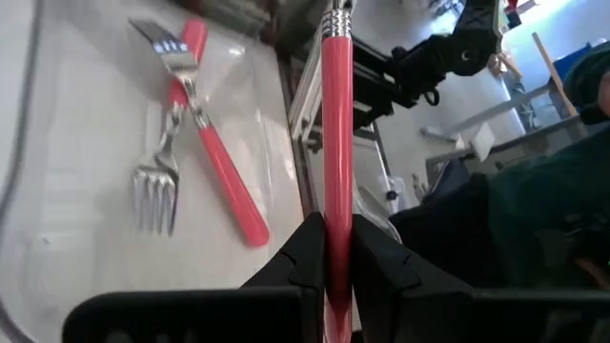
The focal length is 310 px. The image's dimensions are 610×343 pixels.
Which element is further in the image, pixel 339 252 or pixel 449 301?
pixel 339 252

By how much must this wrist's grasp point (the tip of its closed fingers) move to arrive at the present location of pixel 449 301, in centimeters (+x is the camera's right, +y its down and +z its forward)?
(1.1, 0.0, -6.4)

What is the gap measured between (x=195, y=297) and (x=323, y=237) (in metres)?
0.06

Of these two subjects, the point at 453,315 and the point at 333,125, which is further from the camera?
the point at 333,125

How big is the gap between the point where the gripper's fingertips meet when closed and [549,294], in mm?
76

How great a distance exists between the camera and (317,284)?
0.212 feet

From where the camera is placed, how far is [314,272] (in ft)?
0.22

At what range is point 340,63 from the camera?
81 millimetres

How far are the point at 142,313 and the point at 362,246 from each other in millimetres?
60

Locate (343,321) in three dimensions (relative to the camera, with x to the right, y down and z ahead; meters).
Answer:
(0.010, 0.043, 0.089)

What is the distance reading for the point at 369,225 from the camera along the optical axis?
95 mm

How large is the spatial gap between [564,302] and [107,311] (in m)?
0.05

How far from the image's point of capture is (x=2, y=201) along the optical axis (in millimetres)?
156

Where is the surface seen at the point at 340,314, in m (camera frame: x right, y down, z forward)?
(0.009, 0.040, 0.088)

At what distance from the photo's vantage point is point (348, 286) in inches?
3.48

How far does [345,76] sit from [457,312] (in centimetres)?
6.1

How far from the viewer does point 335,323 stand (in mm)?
89

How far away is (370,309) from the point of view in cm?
8.2

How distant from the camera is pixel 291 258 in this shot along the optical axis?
0.07 meters

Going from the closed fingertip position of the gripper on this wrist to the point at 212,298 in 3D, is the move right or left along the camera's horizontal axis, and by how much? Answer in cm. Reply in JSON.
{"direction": "left", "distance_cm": 2.1}

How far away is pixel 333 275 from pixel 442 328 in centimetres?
4.3

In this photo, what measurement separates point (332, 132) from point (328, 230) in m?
0.03

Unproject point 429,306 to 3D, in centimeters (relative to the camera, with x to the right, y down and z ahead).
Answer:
(2.0, 2.2, 5.1)
